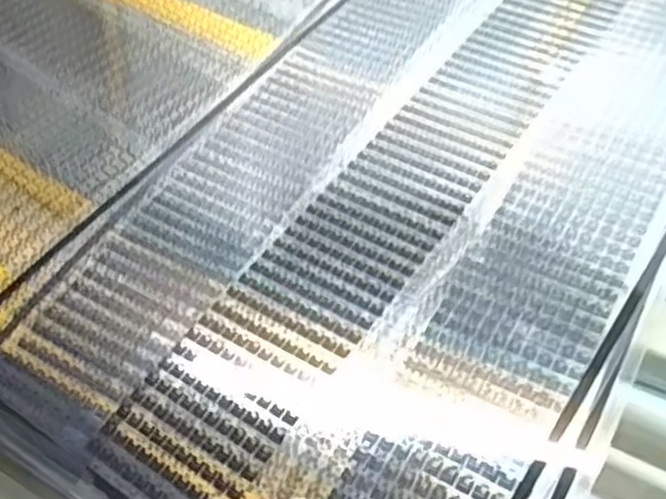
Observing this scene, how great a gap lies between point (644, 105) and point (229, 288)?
0.878ft

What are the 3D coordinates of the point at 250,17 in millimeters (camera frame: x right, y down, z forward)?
(-58, -153, 523)

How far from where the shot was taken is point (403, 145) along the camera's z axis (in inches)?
17.49

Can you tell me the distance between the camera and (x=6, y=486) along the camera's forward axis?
288mm

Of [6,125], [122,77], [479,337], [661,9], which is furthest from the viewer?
[661,9]

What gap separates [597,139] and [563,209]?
0.06 m

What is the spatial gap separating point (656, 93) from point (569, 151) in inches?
3.01

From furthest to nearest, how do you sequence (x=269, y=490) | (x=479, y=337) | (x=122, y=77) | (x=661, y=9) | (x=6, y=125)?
(x=661, y=9), (x=122, y=77), (x=6, y=125), (x=479, y=337), (x=269, y=490)

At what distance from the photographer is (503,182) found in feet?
1.40

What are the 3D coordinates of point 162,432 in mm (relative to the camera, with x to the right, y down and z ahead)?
(-71, 77, 305)

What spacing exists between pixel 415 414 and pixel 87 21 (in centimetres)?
35.0

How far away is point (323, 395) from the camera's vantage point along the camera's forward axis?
12.77 inches

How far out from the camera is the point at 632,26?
21.13 inches

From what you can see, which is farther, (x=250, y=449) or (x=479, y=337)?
(x=479, y=337)

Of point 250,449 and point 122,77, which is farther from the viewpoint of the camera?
point 122,77

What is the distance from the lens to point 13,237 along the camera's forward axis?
0.37 metres

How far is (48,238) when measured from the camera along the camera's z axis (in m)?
0.37

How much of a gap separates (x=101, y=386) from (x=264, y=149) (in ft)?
0.57

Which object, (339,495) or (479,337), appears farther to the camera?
(479,337)

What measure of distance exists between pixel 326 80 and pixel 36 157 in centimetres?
18.1

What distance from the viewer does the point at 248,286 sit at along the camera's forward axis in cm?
36.2

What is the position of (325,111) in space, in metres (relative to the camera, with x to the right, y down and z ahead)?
(-0.008, -0.079, 0.462)

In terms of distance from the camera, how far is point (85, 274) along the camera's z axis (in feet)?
1.17
